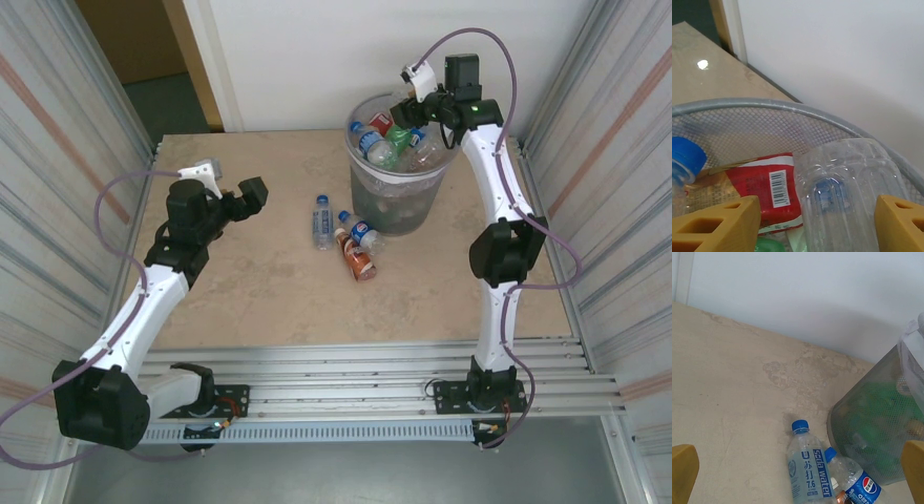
From the viewpoint of this photo, the barcoded label seen at (779, 189) is 6.2 inches away.
The lateral correction needed for the barcoded label seen at (779, 189) is to the left.
